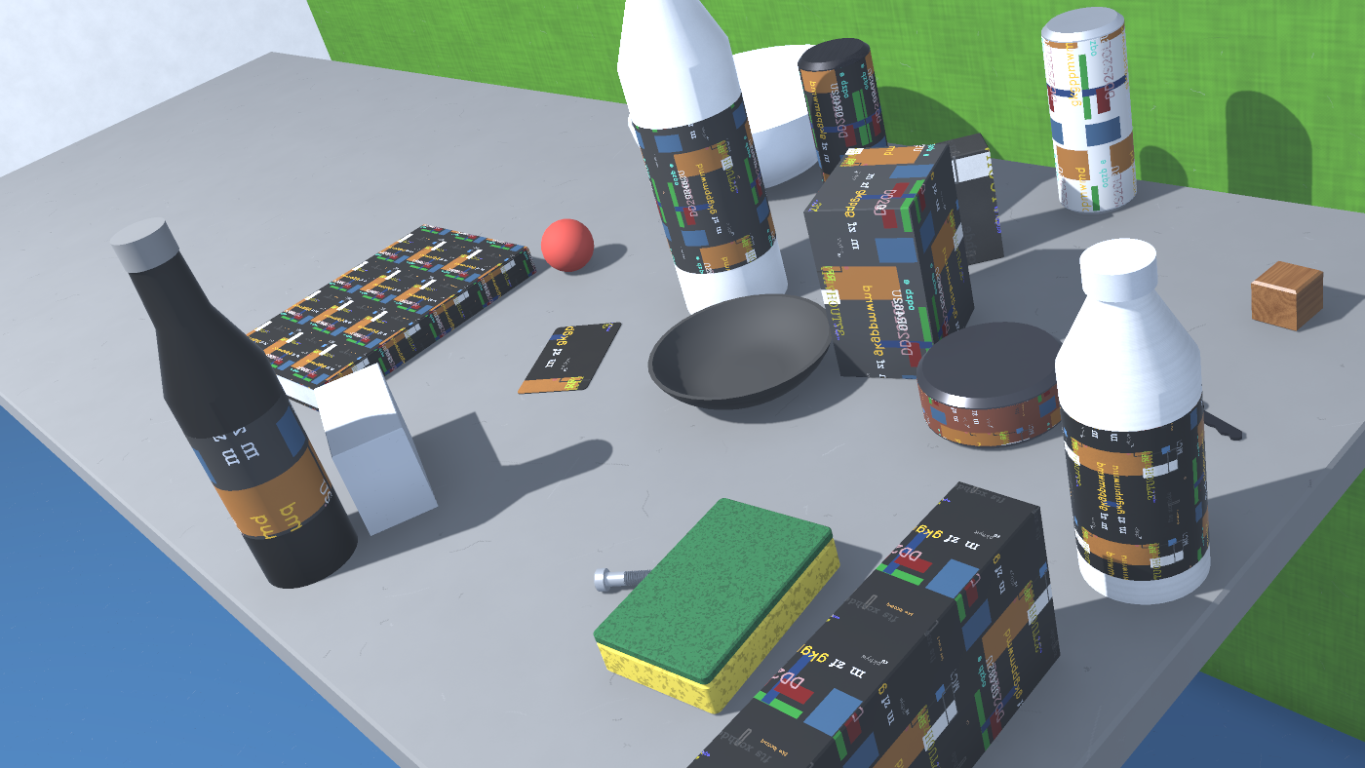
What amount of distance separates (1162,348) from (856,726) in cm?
20.4

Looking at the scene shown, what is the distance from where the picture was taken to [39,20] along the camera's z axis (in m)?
3.38

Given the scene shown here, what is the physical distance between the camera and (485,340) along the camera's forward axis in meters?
0.98

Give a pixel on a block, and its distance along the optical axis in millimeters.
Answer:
(373,449), 776 millimeters

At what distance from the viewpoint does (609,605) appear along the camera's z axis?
27.13 inches

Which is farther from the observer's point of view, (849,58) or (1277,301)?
(849,58)

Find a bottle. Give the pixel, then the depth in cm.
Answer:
(1133,433), 54.1 cm

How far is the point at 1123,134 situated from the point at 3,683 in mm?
1692

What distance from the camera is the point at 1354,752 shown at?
46.80 inches

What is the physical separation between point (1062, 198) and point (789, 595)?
42.8cm

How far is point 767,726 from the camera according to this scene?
0.47m

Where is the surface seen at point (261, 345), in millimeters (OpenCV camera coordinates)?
(-335, -31, 1021)

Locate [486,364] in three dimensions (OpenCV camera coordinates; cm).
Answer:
(-14.6, -1.5, 95.0)

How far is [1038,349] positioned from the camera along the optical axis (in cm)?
72.3

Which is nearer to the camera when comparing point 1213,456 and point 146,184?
point 1213,456

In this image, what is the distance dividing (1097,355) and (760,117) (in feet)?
2.23

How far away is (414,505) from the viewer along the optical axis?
0.80 meters

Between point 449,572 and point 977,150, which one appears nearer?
point 449,572

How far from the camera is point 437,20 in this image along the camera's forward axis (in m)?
1.72
